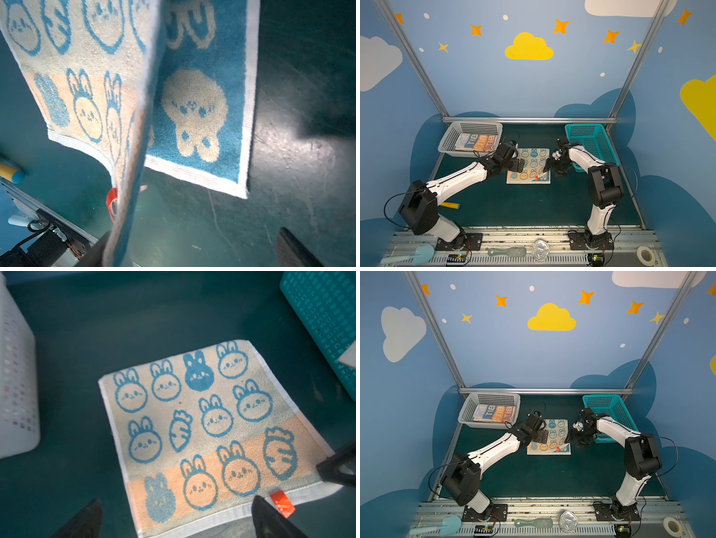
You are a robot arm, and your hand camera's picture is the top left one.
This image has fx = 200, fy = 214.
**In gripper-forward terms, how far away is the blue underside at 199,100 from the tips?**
6.6 centimeters.

